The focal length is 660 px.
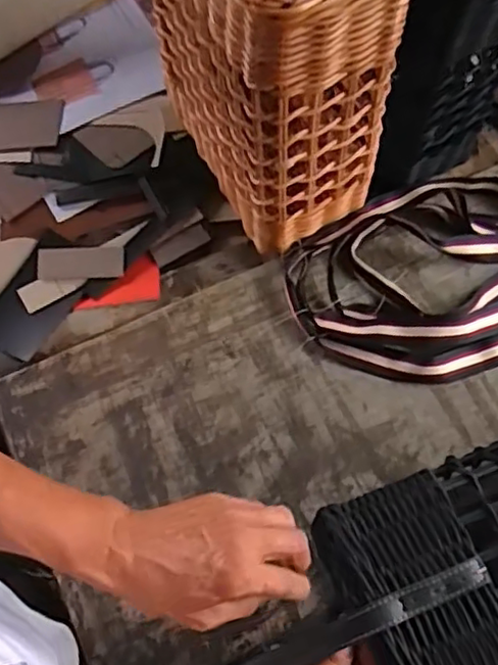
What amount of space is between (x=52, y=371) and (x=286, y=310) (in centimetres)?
24.3

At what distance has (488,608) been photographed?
43.0 cm

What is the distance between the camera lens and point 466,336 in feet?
2.092

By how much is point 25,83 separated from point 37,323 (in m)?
0.323

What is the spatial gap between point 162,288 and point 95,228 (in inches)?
4.15

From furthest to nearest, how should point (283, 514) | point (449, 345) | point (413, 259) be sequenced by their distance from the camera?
point (413, 259) > point (449, 345) > point (283, 514)

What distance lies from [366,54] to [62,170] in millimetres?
397

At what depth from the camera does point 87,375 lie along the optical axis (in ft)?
2.155

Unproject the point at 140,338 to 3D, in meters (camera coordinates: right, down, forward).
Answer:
(-0.109, 0.009, 0.674)

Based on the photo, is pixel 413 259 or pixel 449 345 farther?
pixel 413 259

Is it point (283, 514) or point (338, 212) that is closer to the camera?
point (283, 514)

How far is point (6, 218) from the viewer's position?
75.6 cm

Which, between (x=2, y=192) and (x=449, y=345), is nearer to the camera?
(x=449, y=345)

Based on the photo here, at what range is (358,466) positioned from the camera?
608 millimetres

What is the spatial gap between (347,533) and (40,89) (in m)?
0.651

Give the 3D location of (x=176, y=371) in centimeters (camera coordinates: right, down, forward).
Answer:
(-7.2, 4.1, 65.4)

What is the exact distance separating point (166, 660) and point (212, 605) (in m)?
0.177

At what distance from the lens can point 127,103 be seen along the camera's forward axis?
2.683 ft

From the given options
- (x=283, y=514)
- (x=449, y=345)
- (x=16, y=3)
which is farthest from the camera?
(x=16, y=3)

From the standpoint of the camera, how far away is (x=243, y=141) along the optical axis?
22.94 inches

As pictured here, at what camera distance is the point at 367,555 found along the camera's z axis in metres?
0.451

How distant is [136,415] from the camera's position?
632 mm

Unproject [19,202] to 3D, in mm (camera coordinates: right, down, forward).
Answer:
(-254, -140, 759)
